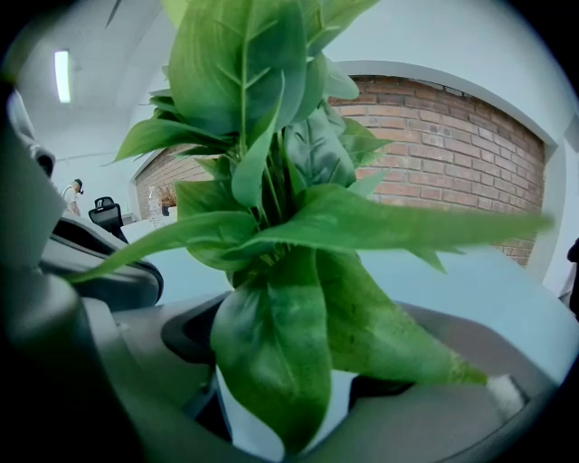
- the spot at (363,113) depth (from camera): 43 cm.
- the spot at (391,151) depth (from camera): 44 cm.
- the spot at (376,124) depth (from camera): 43 cm.
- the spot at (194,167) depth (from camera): 87 cm.
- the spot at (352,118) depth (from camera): 46 cm.
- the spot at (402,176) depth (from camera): 45 cm.
